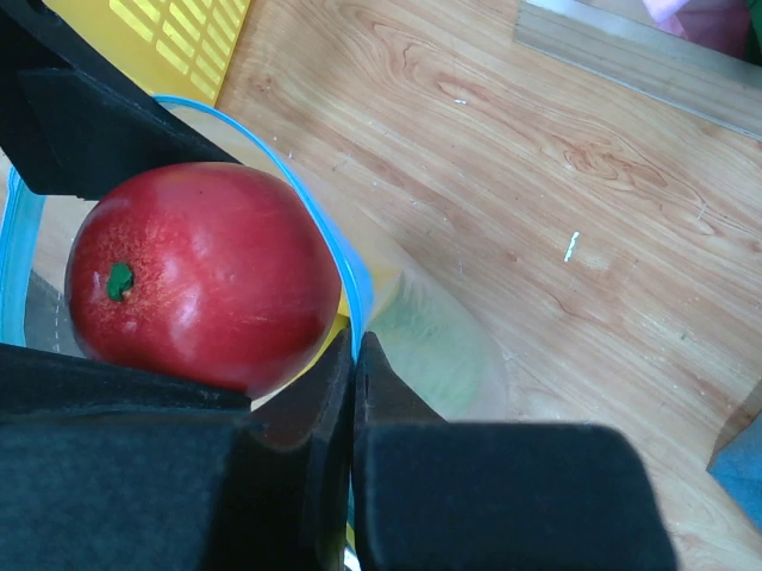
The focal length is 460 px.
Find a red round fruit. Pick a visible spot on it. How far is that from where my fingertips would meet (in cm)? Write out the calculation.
Where the fingertips would meet: at (357, 343), depth ≈ 14.9 cm
Red round fruit: at (203, 276), depth ≈ 11.6 cm
Ahead = object depth − fingertip depth = 11.6 − 14.9 = -3.3 cm
Right of the fingertips ≈ -3.7 cm
Down from the fingertips ≈ -2.1 cm
Distance = √(ahead² + right² + down²) = √((-3.3)² + (-3.7)² + (-2.1)²) = 5.4 cm
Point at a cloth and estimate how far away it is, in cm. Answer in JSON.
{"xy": [736, 469], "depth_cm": 31.9}
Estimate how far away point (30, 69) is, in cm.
12.3
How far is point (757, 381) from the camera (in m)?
0.339
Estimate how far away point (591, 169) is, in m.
0.375
